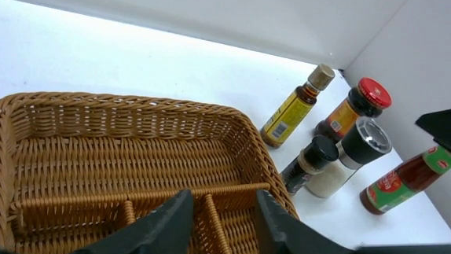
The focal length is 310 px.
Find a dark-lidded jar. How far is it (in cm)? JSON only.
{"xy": [321, 151], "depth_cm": 38.5}
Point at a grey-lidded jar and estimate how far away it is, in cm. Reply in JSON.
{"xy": [365, 142], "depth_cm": 40.1}
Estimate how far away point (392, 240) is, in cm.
51.4
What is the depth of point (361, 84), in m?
0.503
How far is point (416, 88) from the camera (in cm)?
73.2
